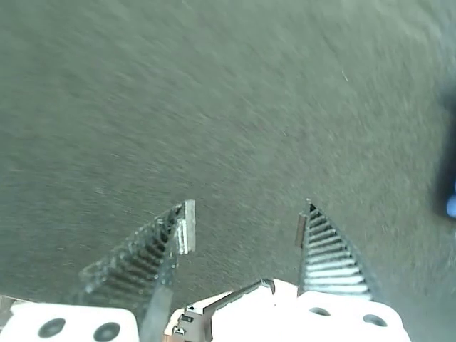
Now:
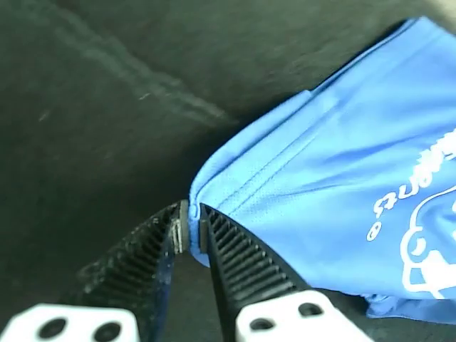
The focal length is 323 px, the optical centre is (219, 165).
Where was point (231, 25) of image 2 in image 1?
out of view
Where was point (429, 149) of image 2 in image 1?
out of view
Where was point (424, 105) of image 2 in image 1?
out of view
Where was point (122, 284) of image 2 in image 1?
on the gripper
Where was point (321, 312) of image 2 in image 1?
on the gripper
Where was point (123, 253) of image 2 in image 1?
on the gripper
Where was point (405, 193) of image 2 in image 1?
out of view
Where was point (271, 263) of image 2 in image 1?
on the gripper
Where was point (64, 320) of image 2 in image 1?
on the gripper
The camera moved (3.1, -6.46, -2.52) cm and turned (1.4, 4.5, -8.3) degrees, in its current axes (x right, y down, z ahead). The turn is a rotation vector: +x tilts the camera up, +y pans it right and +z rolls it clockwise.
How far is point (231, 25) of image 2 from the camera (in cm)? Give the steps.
Same point in image 1: out of view, so can't triangulate
Estimated depth ~ 17.2 cm
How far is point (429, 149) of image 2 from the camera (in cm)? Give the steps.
Same point in image 1: out of view, so can't triangulate
Estimated depth ~ 19.2 cm
